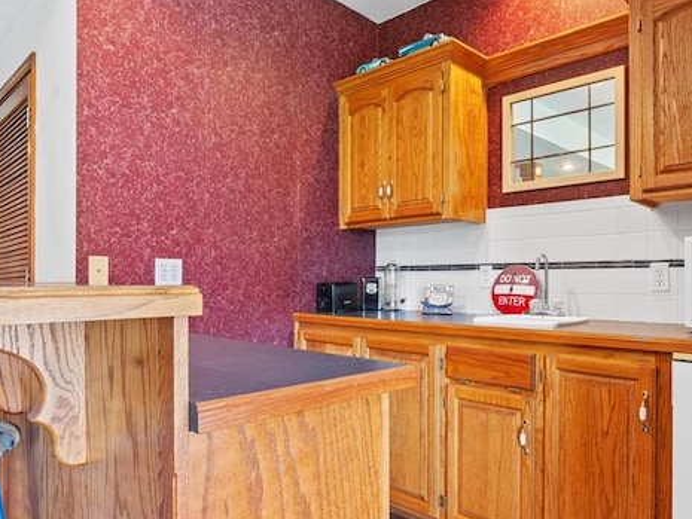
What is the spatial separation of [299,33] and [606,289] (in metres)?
2.05

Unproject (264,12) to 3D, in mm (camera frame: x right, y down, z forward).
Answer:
(-407, -1251, 2778)

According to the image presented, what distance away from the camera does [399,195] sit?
274 cm

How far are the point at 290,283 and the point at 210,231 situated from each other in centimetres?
54

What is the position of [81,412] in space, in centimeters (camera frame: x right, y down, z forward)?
(-41, 24, 87)

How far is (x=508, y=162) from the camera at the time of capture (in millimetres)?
2656

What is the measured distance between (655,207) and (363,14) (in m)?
2.08

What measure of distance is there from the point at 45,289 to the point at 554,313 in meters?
2.12

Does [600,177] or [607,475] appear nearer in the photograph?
[607,475]

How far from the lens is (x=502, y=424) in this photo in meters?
1.99

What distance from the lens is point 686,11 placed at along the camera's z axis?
177 centimetres

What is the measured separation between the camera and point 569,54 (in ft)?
7.91

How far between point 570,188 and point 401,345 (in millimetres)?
1079

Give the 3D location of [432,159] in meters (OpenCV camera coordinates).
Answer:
(0.42, -0.49, 2.59)

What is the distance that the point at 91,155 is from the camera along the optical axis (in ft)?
7.23

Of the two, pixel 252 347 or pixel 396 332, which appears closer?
pixel 252 347

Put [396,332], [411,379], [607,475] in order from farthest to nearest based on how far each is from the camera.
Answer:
[396,332], [607,475], [411,379]

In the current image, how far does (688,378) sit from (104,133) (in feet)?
7.43

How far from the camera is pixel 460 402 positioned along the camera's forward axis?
2.13 metres

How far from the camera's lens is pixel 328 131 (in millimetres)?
3079

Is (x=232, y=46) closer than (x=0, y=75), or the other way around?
(x=232, y=46)

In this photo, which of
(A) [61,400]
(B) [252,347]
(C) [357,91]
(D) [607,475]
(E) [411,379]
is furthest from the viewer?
(C) [357,91]

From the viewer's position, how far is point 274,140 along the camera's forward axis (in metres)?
2.83
